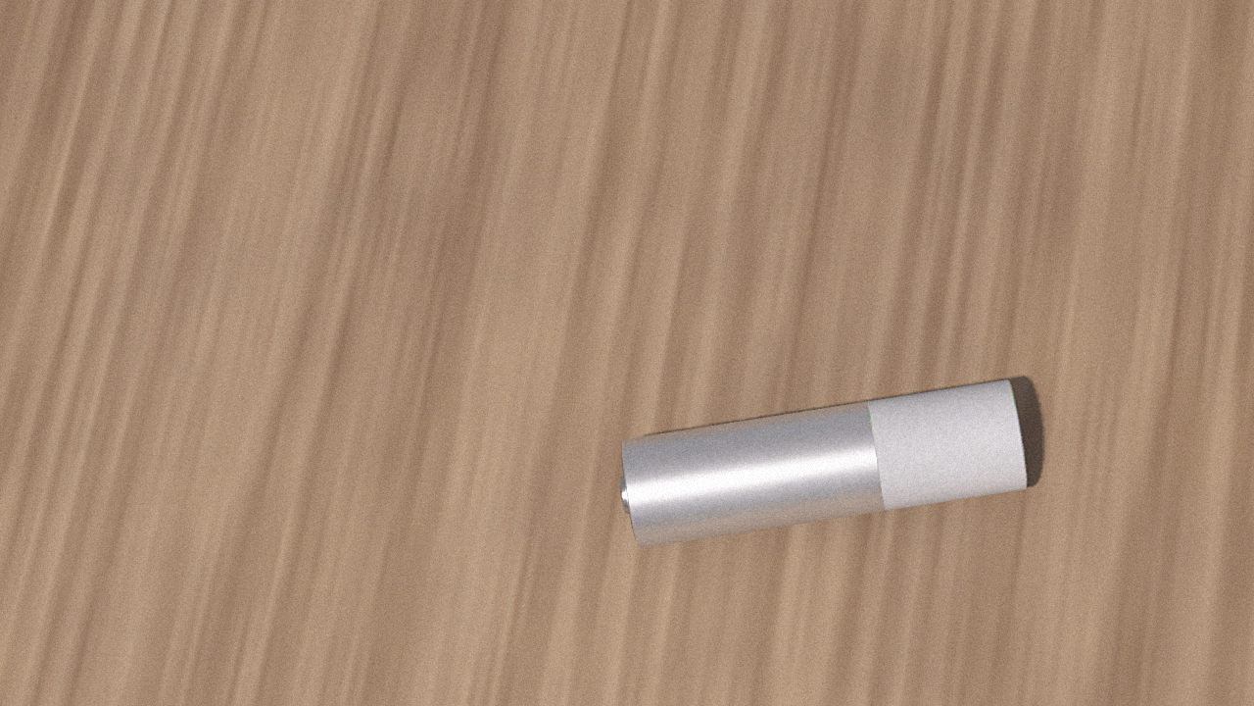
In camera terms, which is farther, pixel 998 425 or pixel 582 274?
pixel 582 274

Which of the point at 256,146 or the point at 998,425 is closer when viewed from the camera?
the point at 998,425

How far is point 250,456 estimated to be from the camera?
504 mm

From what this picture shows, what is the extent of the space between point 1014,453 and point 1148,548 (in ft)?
0.096

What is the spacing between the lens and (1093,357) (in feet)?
1.612

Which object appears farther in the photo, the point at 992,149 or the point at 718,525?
the point at 992,149

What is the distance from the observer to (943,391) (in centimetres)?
47.7

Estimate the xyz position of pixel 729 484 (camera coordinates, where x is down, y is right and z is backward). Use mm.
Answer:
(21, 17, -473)

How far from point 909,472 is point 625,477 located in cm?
4.6

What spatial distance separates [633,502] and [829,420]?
3.5cm

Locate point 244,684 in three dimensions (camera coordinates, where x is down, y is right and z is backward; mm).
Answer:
(56, -64, -490)

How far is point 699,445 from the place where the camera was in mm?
476

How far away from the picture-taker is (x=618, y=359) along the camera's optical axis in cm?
50.2

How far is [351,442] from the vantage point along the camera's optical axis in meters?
0.503

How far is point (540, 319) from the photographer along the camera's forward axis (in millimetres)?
507

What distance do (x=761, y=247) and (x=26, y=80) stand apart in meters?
0.141

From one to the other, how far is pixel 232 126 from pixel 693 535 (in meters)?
0.119

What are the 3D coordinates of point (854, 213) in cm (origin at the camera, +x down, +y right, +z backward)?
(-2.4, 4.0, -50.6)

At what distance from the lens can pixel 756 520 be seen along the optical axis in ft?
1.562

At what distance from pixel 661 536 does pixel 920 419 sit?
4.7 centimetres

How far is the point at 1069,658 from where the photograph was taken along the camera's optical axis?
1.554ft
